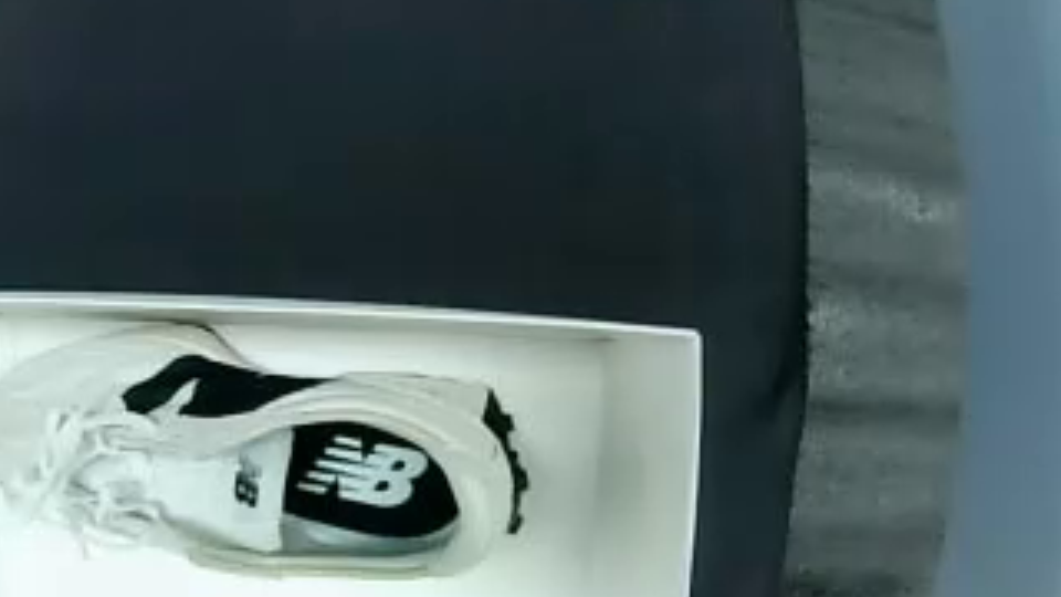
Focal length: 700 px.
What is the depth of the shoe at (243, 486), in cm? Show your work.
Physical size: about 9.0 cm
Endpoints: (227, 570), (266, 371)
Apparent size = sqrt((266 - 227)^2 + (570 - 371)^2) = 203 px
Distance from the camera = focal length * physical size / apparent size = 700 * 9.0 / 203 = 31.0 cm
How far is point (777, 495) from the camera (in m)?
0.362
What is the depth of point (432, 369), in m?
0.364
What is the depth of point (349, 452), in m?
0.324
